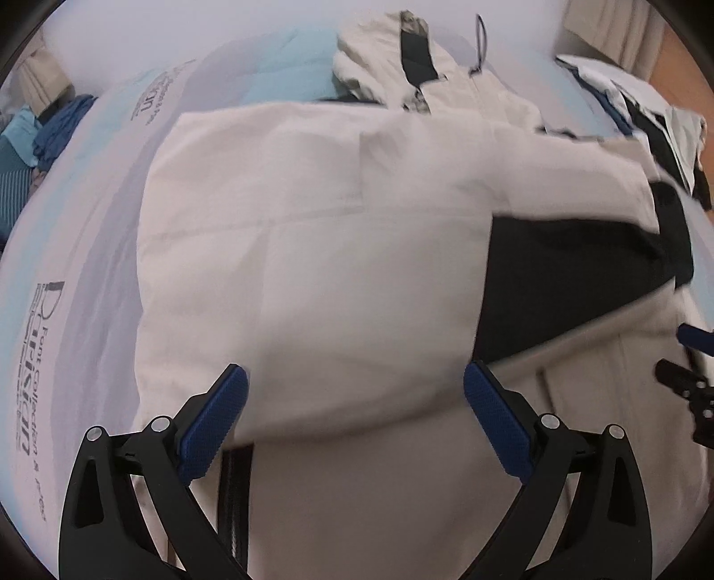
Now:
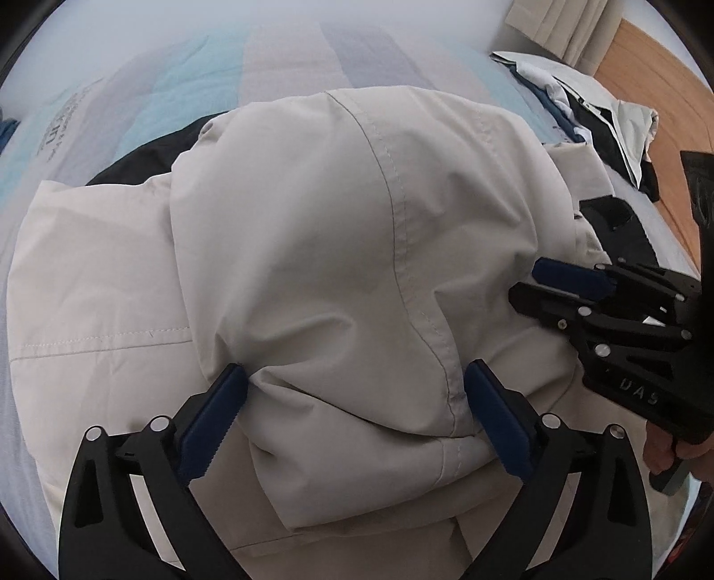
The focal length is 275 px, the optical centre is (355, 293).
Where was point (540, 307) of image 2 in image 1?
moved
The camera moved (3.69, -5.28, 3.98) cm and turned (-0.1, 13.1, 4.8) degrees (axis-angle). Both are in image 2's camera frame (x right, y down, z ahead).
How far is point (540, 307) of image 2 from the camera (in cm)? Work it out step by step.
Match in image 1: it moved, so can't triangulate
Estimated depth ≈ 12.1 cm
